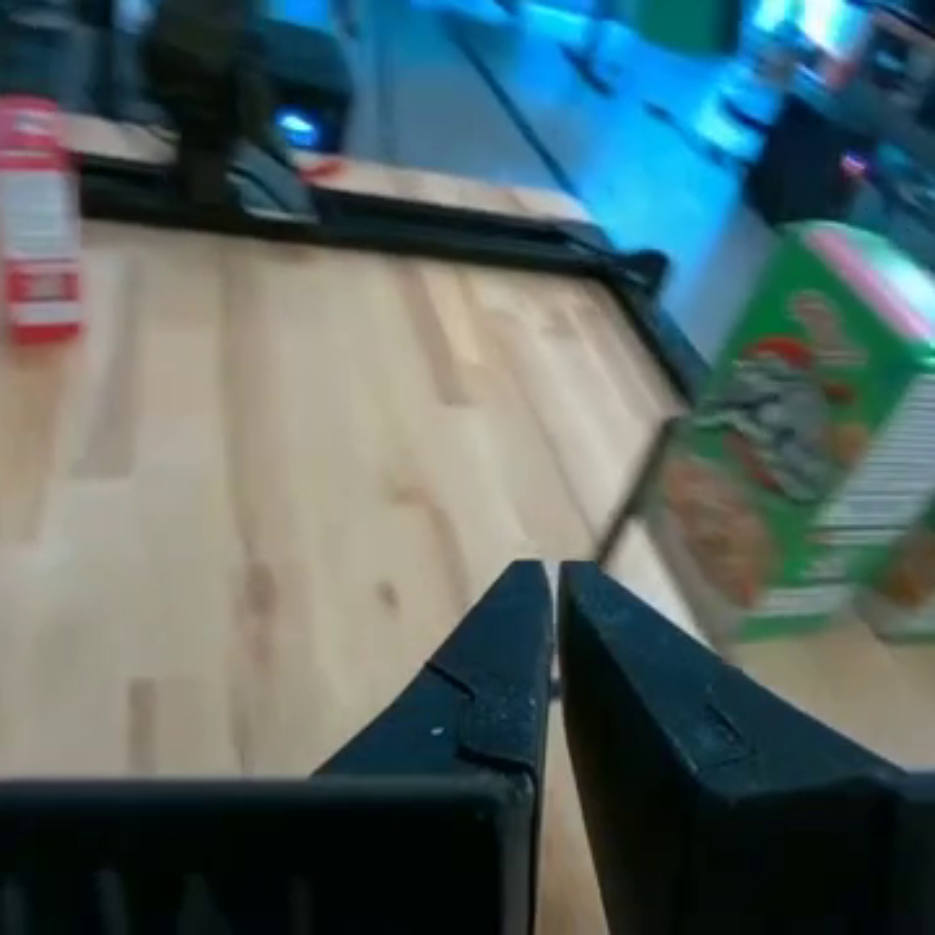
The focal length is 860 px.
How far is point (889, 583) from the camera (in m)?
0.311
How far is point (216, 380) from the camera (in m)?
0.543
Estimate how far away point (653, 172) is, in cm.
365.0
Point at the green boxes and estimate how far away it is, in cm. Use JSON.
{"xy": [845, 468], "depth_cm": 23.9}
